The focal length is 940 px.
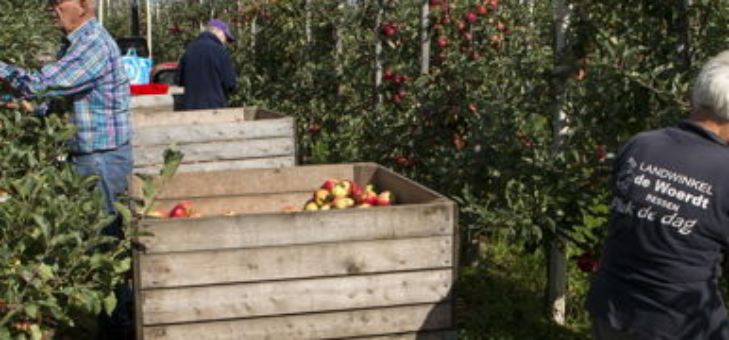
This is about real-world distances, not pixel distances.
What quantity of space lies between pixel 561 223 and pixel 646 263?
72.0 inches

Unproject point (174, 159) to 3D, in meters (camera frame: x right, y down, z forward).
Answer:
(-0.67, -0.04, 3.37)

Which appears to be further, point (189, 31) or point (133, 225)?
point (189, 31)

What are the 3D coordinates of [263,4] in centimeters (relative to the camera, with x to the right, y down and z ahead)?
(-118, -194, 1100)

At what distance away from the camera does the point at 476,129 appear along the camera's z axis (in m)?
5.32

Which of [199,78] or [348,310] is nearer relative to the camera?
[348,310]

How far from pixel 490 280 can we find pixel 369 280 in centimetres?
262

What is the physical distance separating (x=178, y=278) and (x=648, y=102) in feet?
6.37

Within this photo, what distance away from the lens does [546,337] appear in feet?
17.0

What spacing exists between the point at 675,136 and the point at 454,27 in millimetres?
4264

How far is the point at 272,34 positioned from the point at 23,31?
5.54 m

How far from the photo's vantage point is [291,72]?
32.6 ft

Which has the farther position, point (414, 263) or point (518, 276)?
point (518, 276)

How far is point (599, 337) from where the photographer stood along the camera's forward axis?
2.89 meters

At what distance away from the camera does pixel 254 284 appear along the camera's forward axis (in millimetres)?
3478

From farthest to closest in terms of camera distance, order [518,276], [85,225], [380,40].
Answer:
[380,40] → [518,276] → [85,225]

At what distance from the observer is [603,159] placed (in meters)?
3.93

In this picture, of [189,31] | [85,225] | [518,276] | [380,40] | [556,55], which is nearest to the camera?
[85,225]

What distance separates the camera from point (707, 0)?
3569 millimetres

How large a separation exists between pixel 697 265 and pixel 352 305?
139 centimetres

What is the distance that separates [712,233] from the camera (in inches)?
102

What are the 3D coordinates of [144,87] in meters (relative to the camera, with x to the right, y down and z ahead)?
(-2.29, -0.86, 9.84)

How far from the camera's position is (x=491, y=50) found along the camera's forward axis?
701 centimetres
